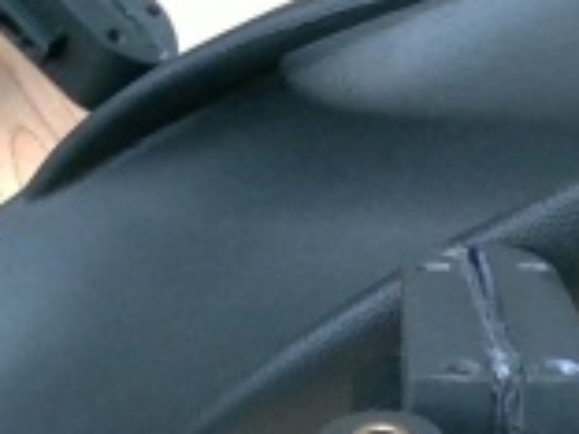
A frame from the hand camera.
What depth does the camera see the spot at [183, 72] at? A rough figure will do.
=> 18 centimetres.
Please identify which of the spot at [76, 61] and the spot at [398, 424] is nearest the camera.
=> The spot at [398, 424].
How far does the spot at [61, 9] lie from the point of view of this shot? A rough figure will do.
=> 17 centimetres.
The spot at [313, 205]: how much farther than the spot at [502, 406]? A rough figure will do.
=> 9 centimetres.
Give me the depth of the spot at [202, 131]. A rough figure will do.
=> 18 centimetres.
